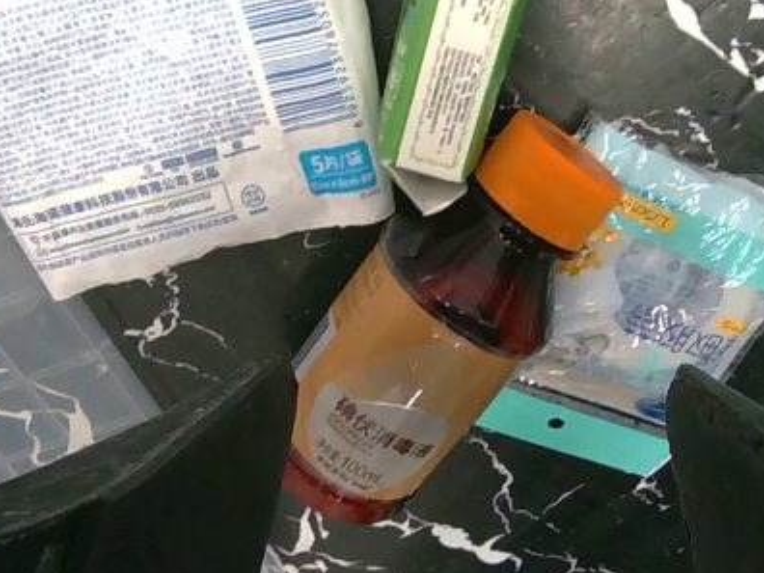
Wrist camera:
After spinning the image a half circle, would the orange cap located at (x=535, y=168) lie left or right of centre?
A) right B) left
B) left

Once the photo is flipped top to bottom, which side of the frame holds the orange cap located at (x=535, y=168), right or left?
A) right B) left
A) right

